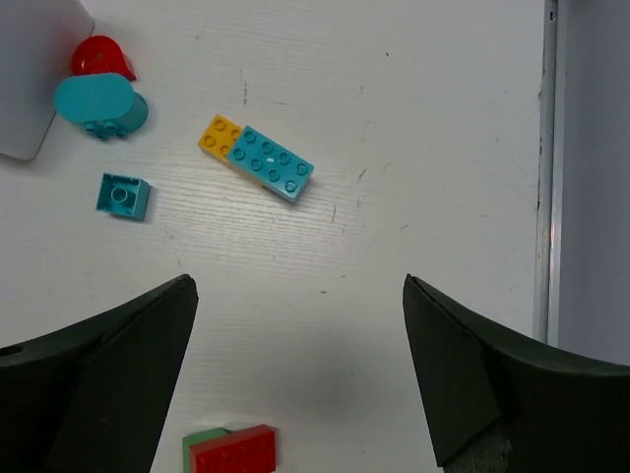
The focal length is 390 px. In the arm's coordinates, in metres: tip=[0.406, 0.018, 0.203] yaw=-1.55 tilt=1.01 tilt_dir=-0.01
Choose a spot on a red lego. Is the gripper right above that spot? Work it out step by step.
Red lego: at (246, 450)
Spot straight below the gripper: (297, 286)
Offset right in the image ≈ -0.038 m
Offset up in the image ≈ -0.126 m
Image right, in the arm's axes = (cos(yaw), sin(yaw)) = (cos(-1.55), sin(-1.55)) = (0.021, -1.000)
Image up, in the arm's axes = (-sin(yaw), cos(yaw)) = (1.000, 0.021)
Move = offset right · image right + offset up · image up = -0.038 · (0.021, -1.000) + (-0.126) · (1.000, 0.021) = (-0.127, 0.035) m
New position = tip + move = (0.406, 0.018) + (-0.127, 0.035) = (0.279, 0.053) m
Length of the move = √((-0.127)² + 0.035²) = 0.132 m
Lined up (within 0.02 m)? 0.132 ≥ 0.02, so no
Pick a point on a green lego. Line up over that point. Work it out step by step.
Green lego: at (189, 440)
Spot straight below the gripper: (297, 286)
Offset right in the image ≈ -0.085 m
Offset up in the image ≈ -0.125 m
Image right, in the arm's axes = (cos(yaw), sin(yaw)) = (cos(-1.55), sin(-1.55)) = (0.021, -1.000)
Image up, in the arm's axes = (-sin(yaw), cos(yaw)) = (1.000, 0.021)
Move = offset right · image right + offset up · image up = -0.085 · (0.021, -1.000) + (-0.125) · (1.000, 0.021) = (-0.127, 0.082) m
New position = tip + move = (0.406, 0.018) + (-0.127, 0.082) = (0.279, 0.100) m
Length of the move = √((-0.127)² + 0.082²) = 0.151 m
Already lined up (within 0.02 m)? 0.151 ≥ 0.02, so no
